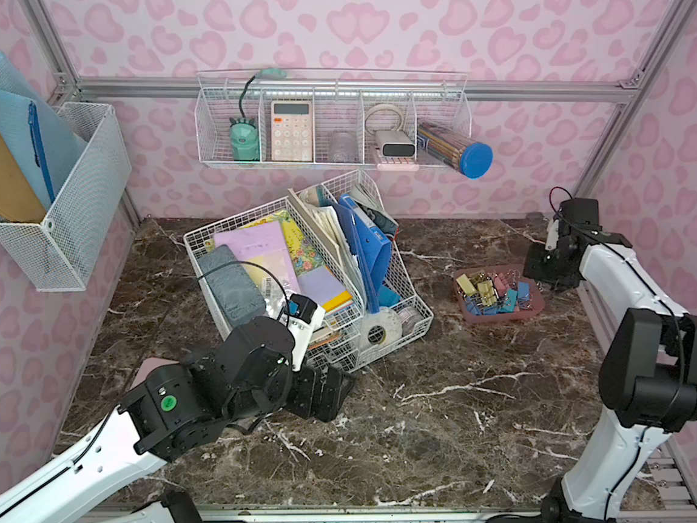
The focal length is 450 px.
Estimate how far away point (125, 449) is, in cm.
42.3
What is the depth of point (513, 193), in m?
1.217
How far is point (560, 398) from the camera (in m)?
0.911
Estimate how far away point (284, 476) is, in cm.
82.3
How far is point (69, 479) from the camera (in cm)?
41.5
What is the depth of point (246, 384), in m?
0.482
